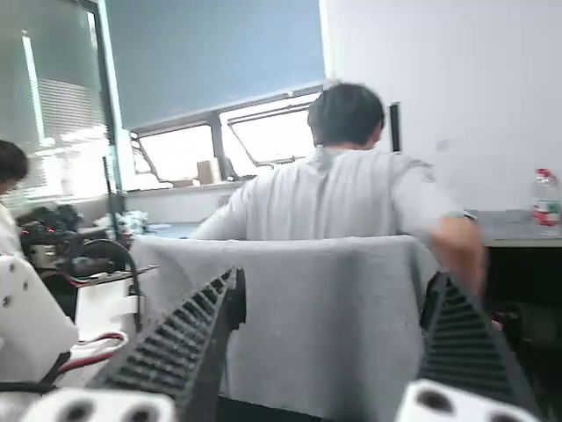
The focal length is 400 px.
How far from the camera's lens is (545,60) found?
155.6 cm

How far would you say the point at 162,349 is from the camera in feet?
0.300

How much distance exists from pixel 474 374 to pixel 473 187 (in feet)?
5.958

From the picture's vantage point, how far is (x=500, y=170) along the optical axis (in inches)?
65.15

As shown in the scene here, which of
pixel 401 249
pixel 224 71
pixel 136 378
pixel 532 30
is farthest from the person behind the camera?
pixel 224 71

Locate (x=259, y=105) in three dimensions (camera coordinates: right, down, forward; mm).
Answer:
(-98, -574, 2315)

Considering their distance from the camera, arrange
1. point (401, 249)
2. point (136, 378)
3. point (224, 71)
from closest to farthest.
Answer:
1. point (136, 378)
2. point (401, 249)
3. point (224, 71)

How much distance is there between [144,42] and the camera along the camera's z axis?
8.858 feet

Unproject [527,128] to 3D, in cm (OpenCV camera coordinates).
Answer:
(100.2, -30.0, 159.9)

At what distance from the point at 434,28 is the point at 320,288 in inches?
66.58

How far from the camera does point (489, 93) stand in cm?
166.5

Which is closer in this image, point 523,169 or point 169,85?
point 523,169

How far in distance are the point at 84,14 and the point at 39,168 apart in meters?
1.156

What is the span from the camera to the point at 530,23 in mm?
1578

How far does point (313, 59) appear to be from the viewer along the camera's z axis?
212.5 cm

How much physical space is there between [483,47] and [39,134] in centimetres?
262.4

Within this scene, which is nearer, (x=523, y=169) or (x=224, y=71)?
(x=523, y=169)

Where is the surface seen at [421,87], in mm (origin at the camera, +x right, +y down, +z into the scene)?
(656, -528, 1815)

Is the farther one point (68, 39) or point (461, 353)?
point (68, 39)

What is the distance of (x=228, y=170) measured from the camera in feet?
7.941

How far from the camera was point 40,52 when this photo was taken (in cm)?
266.5

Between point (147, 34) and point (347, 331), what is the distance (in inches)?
106.92

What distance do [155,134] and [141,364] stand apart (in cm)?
280.1
